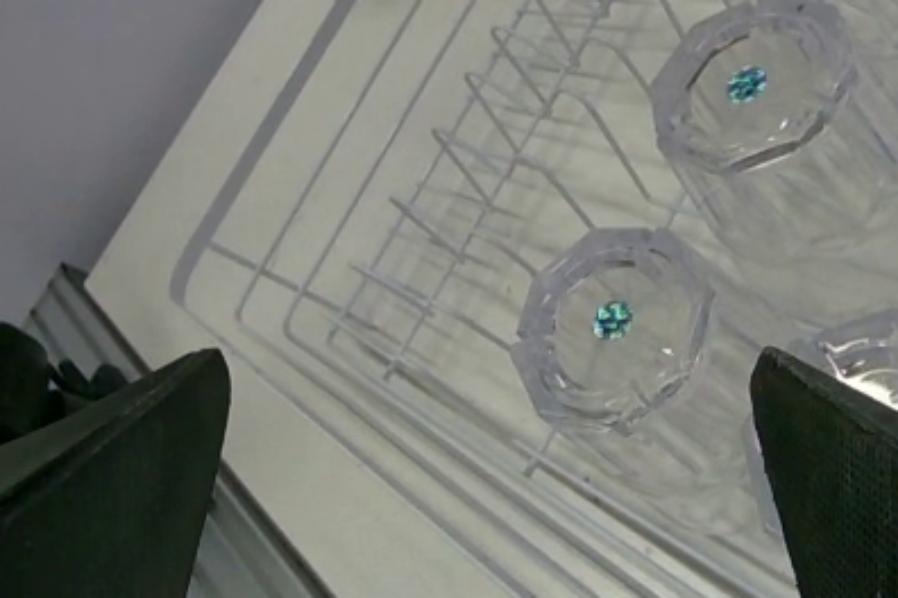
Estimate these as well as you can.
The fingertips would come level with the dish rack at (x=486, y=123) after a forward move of 30.6 centimeters.
